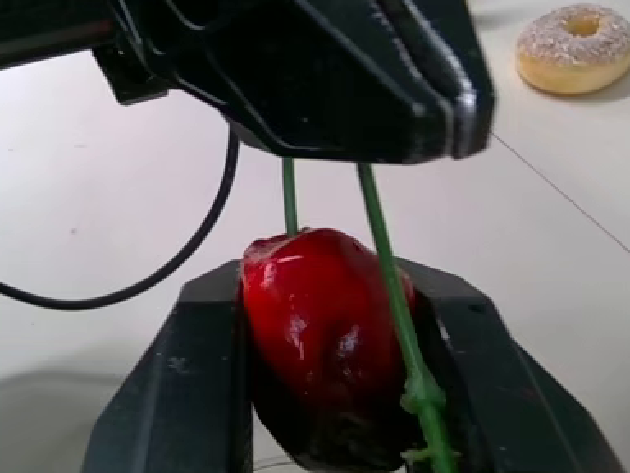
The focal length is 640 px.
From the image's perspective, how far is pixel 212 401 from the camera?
0.060 m

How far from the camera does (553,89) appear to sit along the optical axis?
460 millimetres

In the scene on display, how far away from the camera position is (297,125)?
65mm

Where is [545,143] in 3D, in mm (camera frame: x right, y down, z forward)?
(147, -60, 427)

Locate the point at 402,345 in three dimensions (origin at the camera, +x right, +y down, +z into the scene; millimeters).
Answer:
(9, 12, 71)

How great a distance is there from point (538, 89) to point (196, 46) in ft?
1.448

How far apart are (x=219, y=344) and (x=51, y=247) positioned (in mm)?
371

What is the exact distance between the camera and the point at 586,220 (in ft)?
1.223

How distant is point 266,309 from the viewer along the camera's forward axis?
7.3cm

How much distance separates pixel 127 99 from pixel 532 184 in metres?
0.325

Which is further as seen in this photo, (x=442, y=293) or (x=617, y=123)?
(x=617, y=123)

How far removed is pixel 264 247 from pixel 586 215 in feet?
1.103

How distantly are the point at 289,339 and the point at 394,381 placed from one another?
0.041ft

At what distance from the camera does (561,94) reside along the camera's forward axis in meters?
0.461

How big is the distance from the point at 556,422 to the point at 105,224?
383 millimetres

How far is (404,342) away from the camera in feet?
0.233

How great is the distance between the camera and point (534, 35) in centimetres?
47.1

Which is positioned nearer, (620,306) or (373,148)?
(373,148)

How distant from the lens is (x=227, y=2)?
2.55 inches

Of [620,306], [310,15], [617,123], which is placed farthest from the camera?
[617,123]

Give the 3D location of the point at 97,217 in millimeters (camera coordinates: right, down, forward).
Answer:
(-145, -13, 418)

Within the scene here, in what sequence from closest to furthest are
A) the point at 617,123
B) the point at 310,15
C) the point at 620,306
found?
the point at 310,15
the point at 620,306
the point at 617,123

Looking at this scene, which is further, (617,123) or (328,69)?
(617,123)
